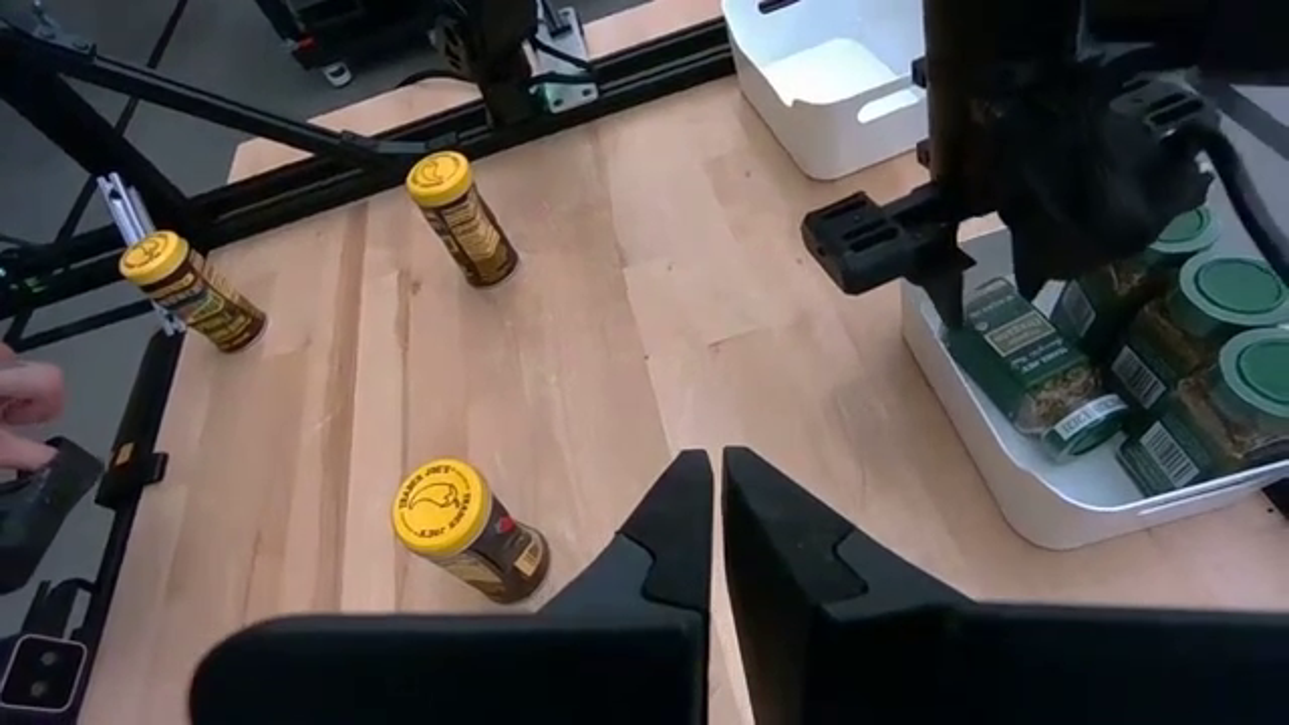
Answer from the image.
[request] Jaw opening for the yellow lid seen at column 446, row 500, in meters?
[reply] I'd estimate 0.048m.
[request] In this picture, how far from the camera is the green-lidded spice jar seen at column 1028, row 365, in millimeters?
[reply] Around 356mm.
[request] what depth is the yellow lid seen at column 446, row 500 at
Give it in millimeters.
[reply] The yellow lid seen at column 446, row 500 sits about 326mm away.
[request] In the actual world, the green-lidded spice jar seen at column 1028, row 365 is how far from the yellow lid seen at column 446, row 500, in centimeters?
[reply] Estimated: 31.9cm.
